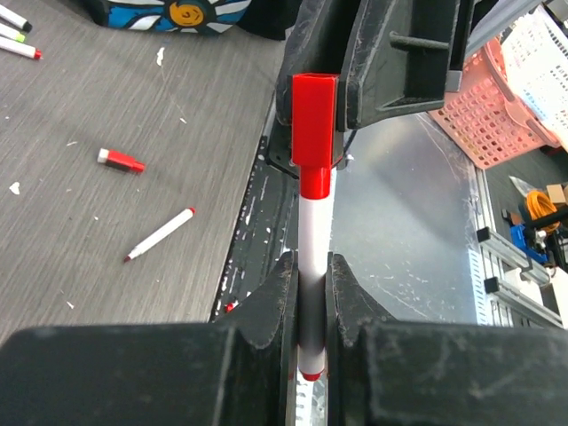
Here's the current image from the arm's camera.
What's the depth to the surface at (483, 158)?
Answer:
87.0 cm
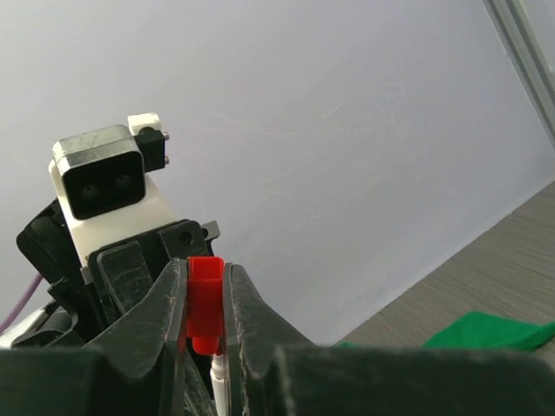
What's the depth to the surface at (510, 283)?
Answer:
65.5 cm
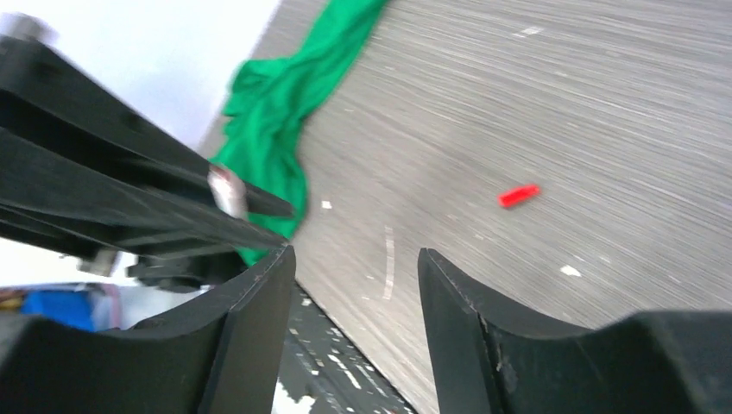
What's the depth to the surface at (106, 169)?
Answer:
16.4 cm
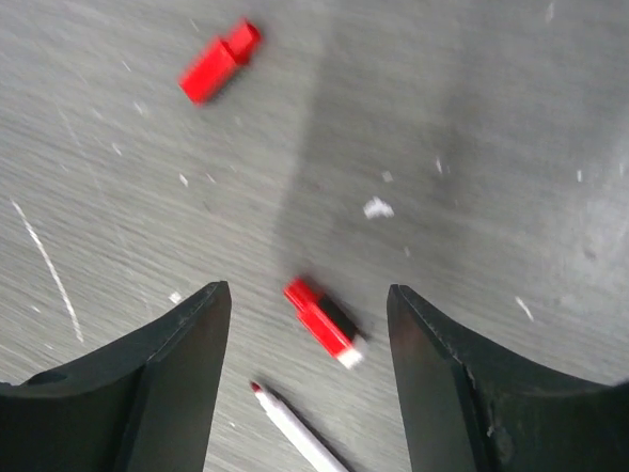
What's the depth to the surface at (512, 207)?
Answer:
15.8 cm
